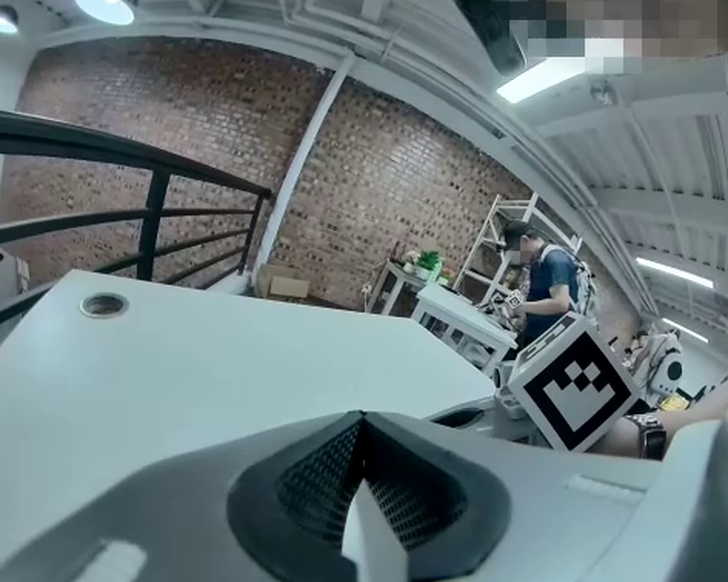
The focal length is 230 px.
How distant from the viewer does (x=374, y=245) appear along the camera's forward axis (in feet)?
7.997

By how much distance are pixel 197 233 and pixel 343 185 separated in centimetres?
150.9

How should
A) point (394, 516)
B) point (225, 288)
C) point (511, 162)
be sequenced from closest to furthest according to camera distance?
point (394, 516), point (225, 288), point (511, 162)

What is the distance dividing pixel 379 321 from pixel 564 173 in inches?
126.56

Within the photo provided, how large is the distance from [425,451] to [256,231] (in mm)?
2383

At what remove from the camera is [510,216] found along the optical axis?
2442 mm

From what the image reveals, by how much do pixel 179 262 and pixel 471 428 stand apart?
2.618 metres

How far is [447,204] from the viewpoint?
2468 mm

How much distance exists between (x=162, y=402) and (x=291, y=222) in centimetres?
223.1

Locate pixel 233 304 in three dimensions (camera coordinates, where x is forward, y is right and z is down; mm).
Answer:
(360, -219, 21)

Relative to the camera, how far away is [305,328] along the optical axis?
393 millimetres

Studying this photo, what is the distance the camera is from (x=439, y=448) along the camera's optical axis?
6.6cm

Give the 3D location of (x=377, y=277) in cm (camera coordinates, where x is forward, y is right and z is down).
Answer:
(254.5, 15.2, -14.5)

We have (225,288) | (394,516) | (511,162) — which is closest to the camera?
(394,516)

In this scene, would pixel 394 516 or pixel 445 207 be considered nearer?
pixel 394 516

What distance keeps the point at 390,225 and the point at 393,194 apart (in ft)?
1.058

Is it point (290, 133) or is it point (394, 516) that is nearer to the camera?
point (394, 516)

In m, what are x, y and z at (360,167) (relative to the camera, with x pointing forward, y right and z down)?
(2.170, -0.032, -1.234)

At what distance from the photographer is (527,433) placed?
12.5 cm

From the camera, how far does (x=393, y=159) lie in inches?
87.05

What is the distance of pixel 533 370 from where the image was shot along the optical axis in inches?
4.60

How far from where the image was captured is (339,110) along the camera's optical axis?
77.04 inches
